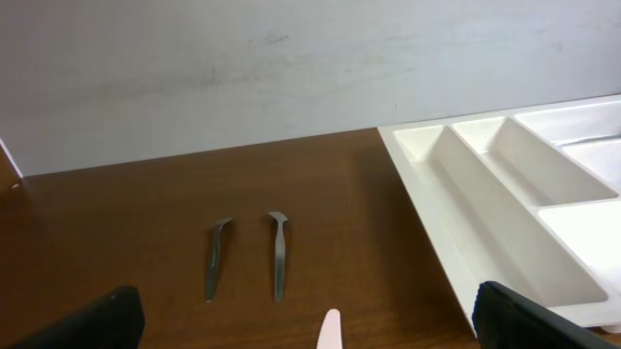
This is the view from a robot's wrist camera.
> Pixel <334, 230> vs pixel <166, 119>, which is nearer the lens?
pixel <334, 230>
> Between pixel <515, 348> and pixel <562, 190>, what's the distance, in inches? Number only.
13.9
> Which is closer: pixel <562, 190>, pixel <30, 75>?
pixel <562, 190>
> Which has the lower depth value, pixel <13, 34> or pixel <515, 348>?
pixel <515, 348>
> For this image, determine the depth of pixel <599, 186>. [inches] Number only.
12.4
